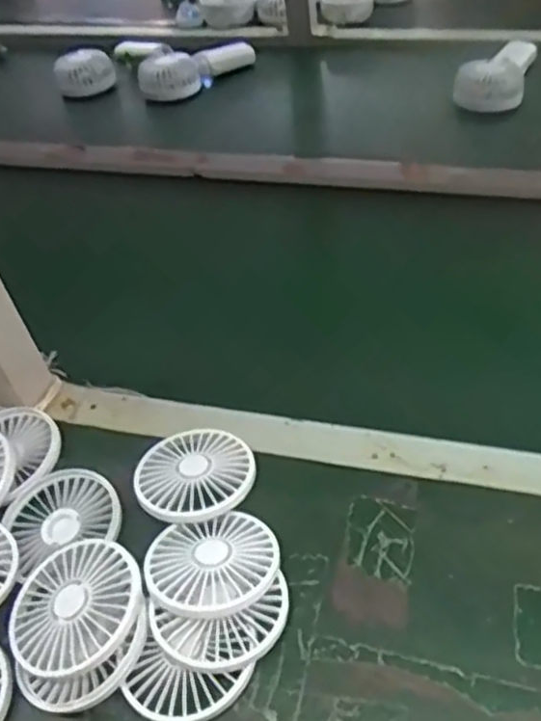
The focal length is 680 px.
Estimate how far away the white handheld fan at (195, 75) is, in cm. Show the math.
Opposite edges: (137, 81), (255, 63)
Real size ≈ 18.4 cm
Size in pixels = √((255 - 137)² + (81 - 63)²) = 119 px
Depth = focal length · real size / size in pixels = 680 · 18.4 / 119 = 105.1 cm
